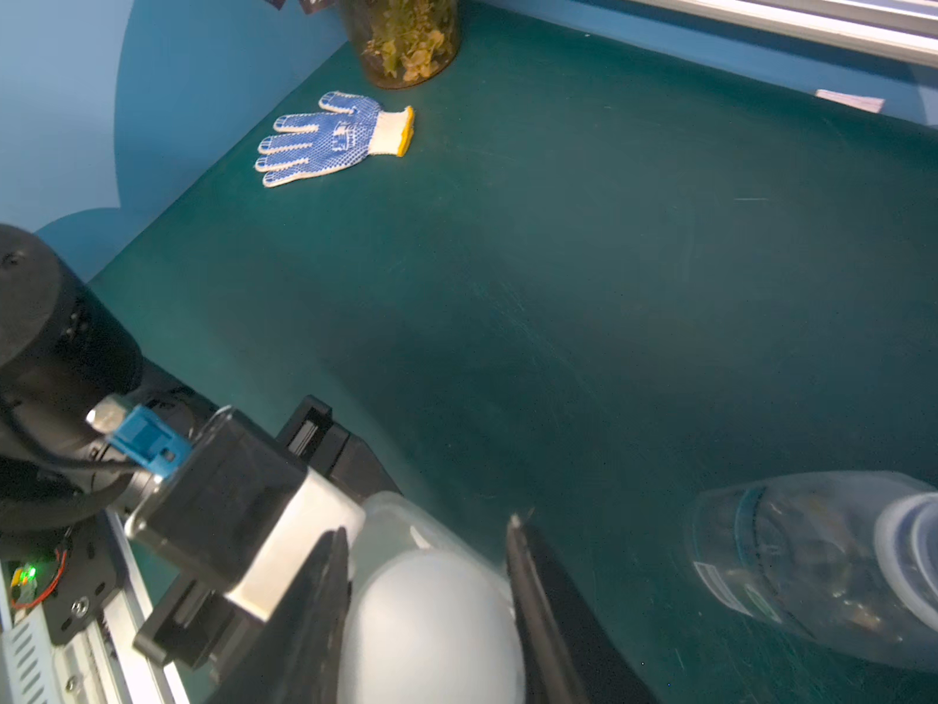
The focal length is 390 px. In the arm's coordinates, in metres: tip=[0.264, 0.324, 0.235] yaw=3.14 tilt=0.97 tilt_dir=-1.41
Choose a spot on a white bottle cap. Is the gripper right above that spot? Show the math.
White bottle cap: pixel (431, 622)
Going straight down, the gripper lands at: (489, 557)
Offset right in the image ≈ 0.006 m (measured parallel to the ground, though from here the point appears left of the landing spot)
Offset up in the image ≈ -0.010 m
Image right, in the arm's axes = (cos(yaw), sin(yaw)) = (cos(3.14), sin(3.14)) = (-1.000, 0.002)
Image up, in the arm's axes = (-sin(yaw), cos(yaw)) = (-0.002, -1.000)
Move = offset right · image right + offset up · image up = 0.006 · (-1.000, 0.002) + (-0.010) · (-0.002, -1.000) = (-0.006, 0.010) m
Goal = tip + move = (0.264, 0.324) + (-0.006, 0.010) = (0.258, 0.334) m
Distance to move = √((-0.006)² + 0.010²) = 0.012 m
Lined up (within 0.02 m)? 0.012 < 0.02, so yes
